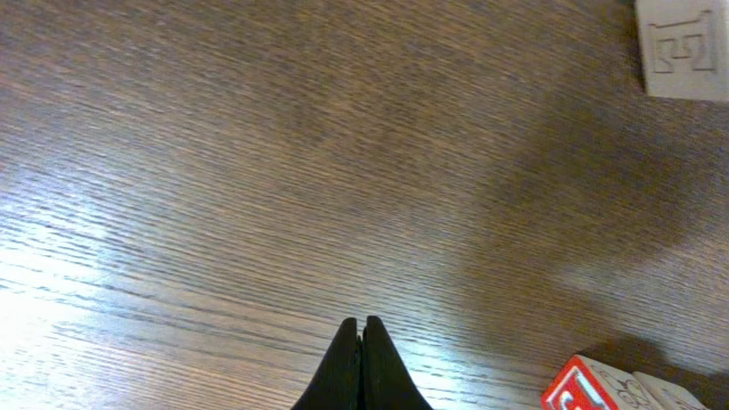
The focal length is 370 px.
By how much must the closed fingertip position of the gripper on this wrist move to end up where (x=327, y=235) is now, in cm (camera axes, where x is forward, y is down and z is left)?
(4.3, -2.3, 1.3)

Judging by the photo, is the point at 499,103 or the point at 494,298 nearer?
the point at 499,103

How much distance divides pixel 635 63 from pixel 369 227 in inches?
4.17

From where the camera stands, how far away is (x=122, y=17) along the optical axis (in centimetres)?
11.2

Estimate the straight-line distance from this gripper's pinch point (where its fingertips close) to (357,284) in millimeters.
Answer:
51

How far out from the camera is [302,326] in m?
0.151

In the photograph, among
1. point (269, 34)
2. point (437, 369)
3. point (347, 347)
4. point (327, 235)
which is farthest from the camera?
point (437, 369)

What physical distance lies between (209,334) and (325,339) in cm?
4.8

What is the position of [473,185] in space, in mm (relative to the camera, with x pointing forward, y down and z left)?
(134, -8, -39)

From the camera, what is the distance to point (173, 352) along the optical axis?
0.153m

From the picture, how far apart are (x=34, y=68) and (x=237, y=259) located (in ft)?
0.288

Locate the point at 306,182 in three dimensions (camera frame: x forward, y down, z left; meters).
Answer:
(0.131, -0.008, 0.021)

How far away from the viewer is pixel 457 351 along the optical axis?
6.25 inches

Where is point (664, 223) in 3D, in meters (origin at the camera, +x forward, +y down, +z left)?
(0.143, 0.007, -0.117)

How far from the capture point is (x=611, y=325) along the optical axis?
15.8cm

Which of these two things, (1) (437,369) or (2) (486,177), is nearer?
(2) (486,177)

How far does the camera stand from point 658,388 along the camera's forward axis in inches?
6.37

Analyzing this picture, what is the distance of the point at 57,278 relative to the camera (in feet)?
0.458

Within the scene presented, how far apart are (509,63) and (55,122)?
151 millimetres

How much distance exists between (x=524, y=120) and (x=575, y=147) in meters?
0.022

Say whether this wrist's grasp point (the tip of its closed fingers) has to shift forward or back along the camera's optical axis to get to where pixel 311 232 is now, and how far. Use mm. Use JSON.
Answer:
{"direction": "forward", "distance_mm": 43}

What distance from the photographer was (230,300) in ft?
0.479

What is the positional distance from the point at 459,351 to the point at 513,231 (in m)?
0.058

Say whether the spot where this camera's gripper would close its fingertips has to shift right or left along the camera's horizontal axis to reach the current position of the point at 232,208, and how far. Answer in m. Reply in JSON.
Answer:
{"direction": "left", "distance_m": 0.047}

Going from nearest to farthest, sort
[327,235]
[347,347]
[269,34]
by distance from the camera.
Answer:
[347,347], [269,34], [327,235]

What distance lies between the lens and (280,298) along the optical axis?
0.147 m
